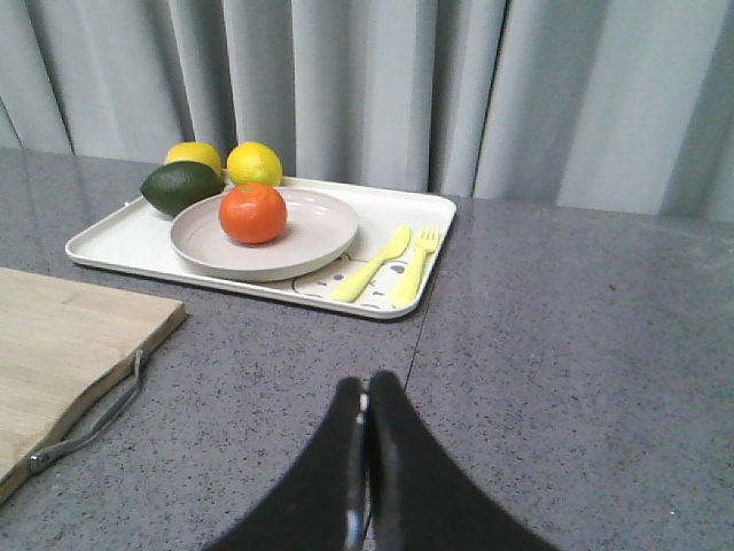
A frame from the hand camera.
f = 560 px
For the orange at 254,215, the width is 69 millimetres.
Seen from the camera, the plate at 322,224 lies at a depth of 665 millimetres.
